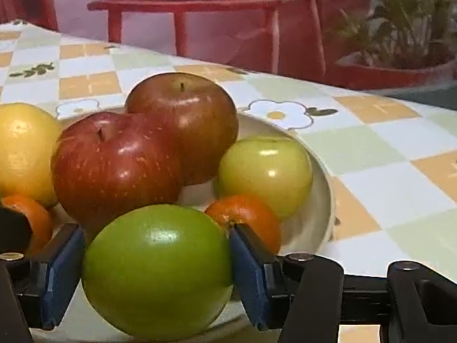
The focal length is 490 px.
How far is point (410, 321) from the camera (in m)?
0.07
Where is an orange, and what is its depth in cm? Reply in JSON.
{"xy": [231, 211], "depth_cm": 19.9}
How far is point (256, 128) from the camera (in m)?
0.29
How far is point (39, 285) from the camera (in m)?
0.10
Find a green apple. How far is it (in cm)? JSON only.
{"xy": [267, 167], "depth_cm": 22.0}
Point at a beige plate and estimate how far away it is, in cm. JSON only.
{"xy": [83, 331], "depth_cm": 16.4}
